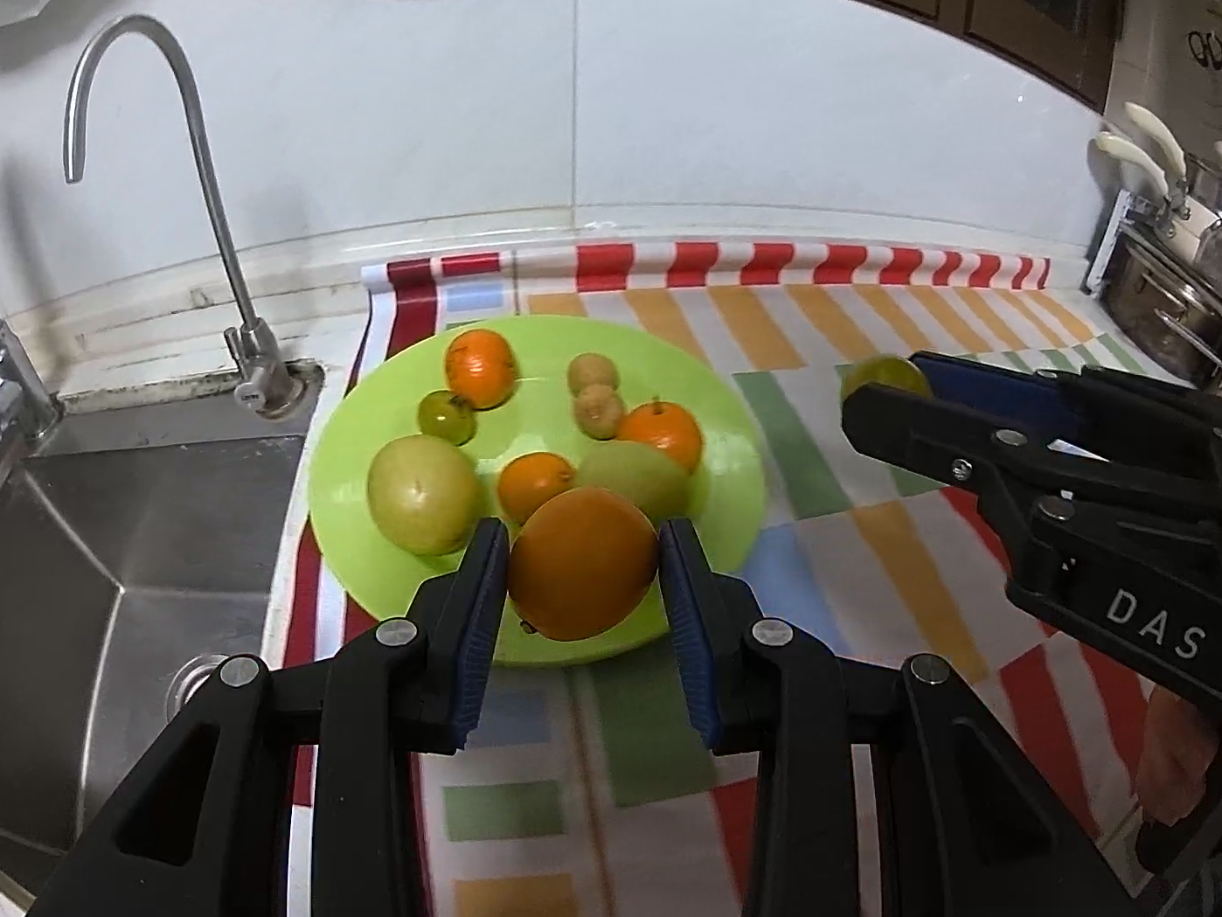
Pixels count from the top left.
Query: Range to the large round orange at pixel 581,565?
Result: 10.8 cm.
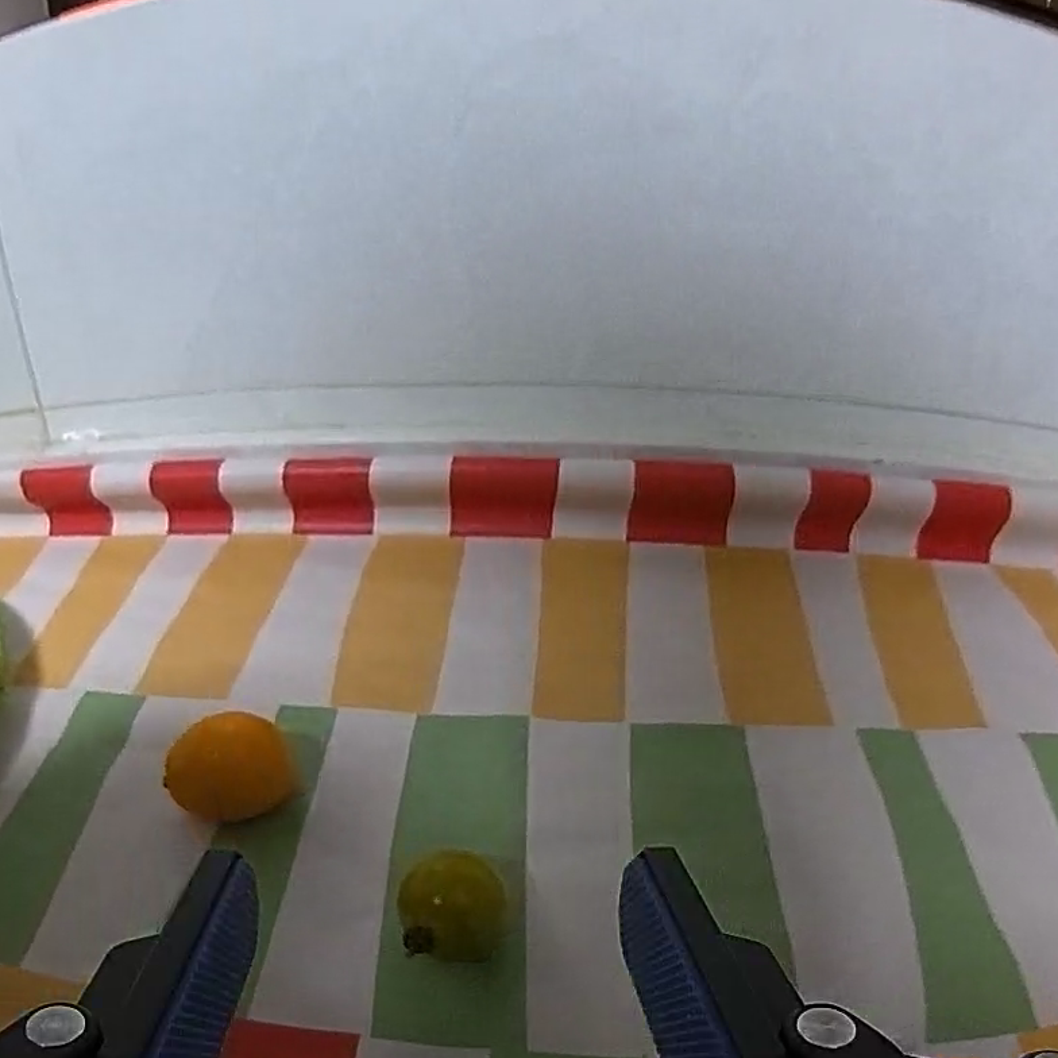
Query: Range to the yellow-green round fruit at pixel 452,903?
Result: 19.2 cm.
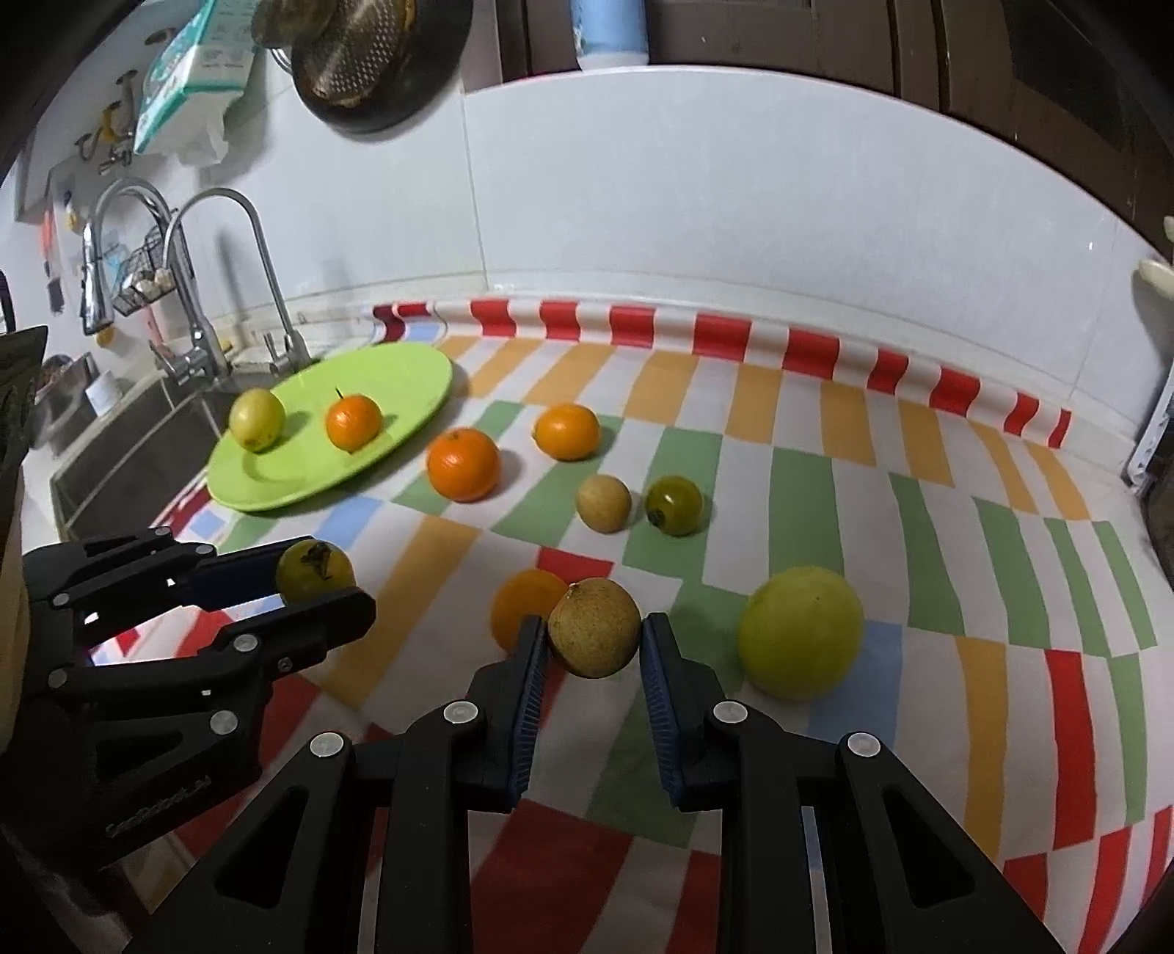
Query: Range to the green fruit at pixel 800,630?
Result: 13.4 cm.
